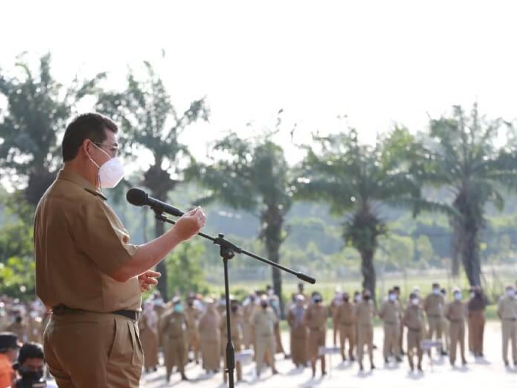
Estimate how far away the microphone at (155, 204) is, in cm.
452.0
